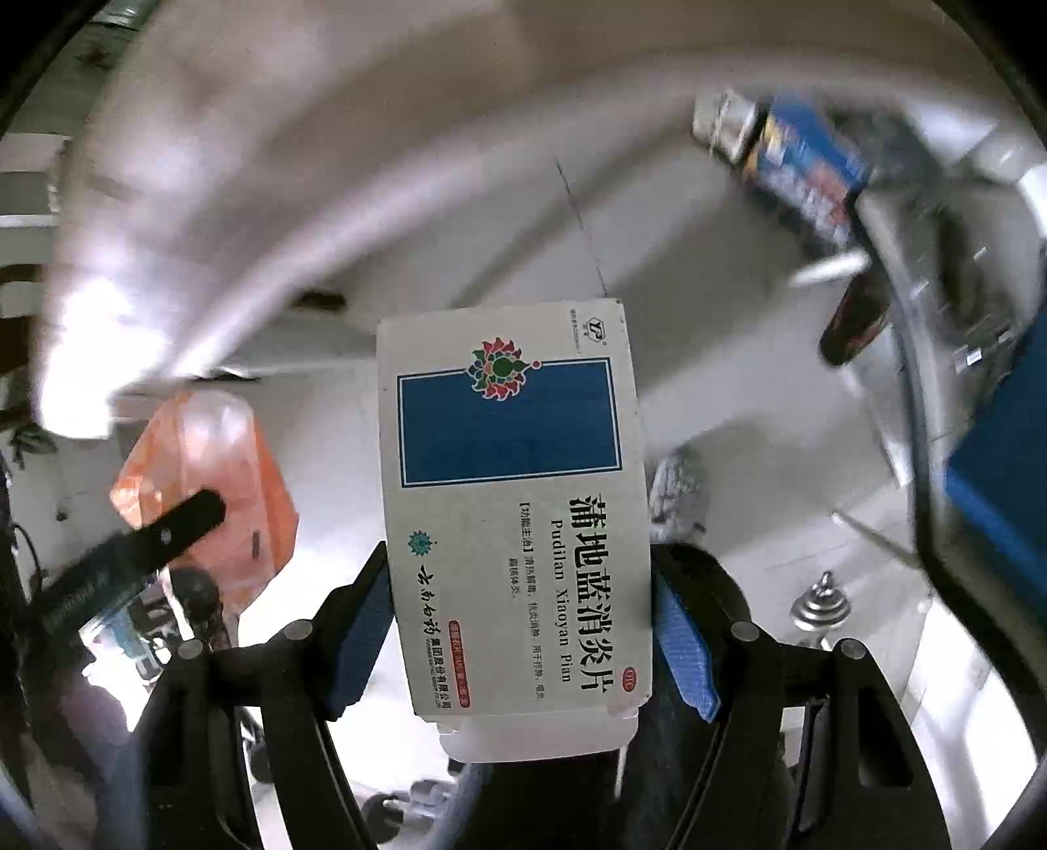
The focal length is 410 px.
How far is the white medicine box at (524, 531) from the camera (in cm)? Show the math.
Actual size ≈ 6.9 cm
Opposite edges: (388, 544), (648, 521)
Size in the image = √((648 − 388)² + (544 − 521)²) = 261 px
Depth = focal length × actual size / size in the image = 410 × 6.9 / 261 = 10.8 cm
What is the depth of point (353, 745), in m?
1.132
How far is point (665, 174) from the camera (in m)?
0.626
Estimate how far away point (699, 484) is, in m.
0.701
